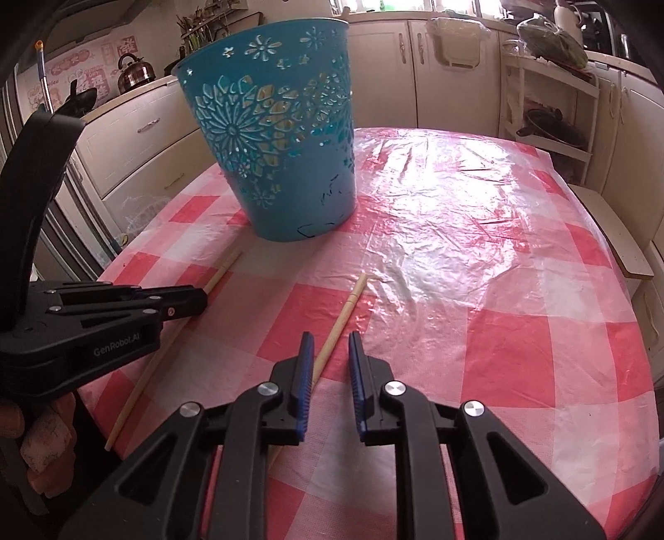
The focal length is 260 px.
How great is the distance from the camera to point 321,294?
6.30 inches

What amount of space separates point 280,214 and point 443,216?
0.427ft

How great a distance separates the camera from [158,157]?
921 millimetres

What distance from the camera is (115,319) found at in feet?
0.251

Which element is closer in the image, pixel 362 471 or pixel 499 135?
pixel 362 471

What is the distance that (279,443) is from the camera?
65mm

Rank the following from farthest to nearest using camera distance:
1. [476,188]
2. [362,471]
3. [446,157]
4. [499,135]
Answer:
[499,135] > [446,157] > [476,188] > [362,471]

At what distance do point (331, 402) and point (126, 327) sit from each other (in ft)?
0.315

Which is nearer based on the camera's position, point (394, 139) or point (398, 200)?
point (398, 200)

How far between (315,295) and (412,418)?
0.350 feet

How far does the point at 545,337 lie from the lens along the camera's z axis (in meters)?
0.105

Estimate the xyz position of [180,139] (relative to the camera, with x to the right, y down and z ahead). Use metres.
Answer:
(-0.797, -0.729, 1.024)

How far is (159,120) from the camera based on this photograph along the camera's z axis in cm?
85.5

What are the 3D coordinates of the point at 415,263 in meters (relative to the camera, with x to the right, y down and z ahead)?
(0.055, -0.010, 0.163)

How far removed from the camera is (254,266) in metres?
0.188

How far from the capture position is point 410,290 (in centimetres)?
14.9

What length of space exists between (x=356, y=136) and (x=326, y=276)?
29.5cm

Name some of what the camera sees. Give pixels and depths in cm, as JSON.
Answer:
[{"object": "cloth", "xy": [498, 290], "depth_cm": 13.4}]
